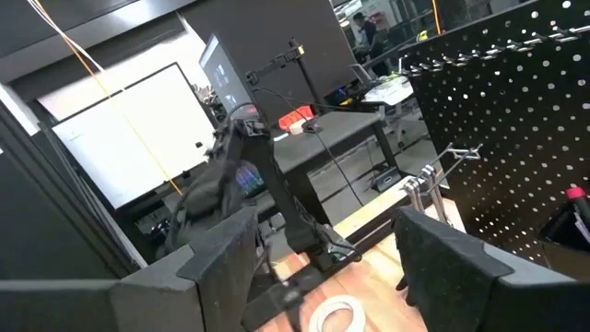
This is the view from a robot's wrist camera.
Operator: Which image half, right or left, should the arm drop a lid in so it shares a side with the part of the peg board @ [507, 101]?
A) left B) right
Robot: B) right
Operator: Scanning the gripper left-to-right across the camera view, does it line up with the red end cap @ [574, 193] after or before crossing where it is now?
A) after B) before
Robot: A) after
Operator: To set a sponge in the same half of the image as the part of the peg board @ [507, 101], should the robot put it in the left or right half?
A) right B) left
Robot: A) right
